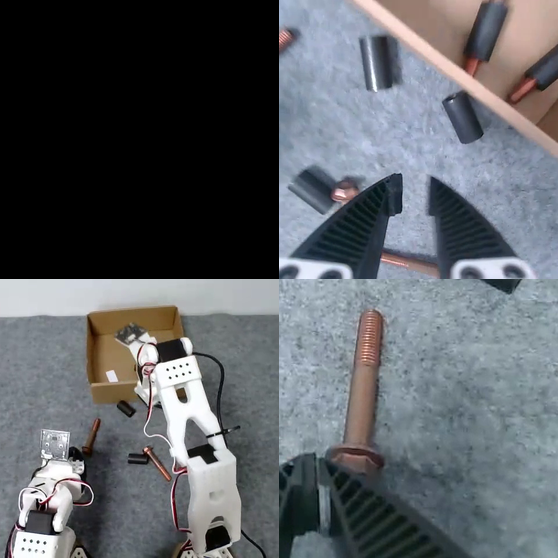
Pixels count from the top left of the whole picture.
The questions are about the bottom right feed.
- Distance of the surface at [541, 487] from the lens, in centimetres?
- Looking through the camera, the surface at [541, 487] is about 19.1 cm away.
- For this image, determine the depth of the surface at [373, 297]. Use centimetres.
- From the lens, the surface at [373, 297] is about 21.7 cm away.
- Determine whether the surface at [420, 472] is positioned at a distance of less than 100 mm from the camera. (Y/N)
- N
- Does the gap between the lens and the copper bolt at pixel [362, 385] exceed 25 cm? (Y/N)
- N
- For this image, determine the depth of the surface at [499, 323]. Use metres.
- The range from the camera to the surface at [499, 323] is 0.219 m.
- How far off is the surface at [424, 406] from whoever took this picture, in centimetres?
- From where the picture was taken, the surface at [424, 406] is about 19.7 cm away.
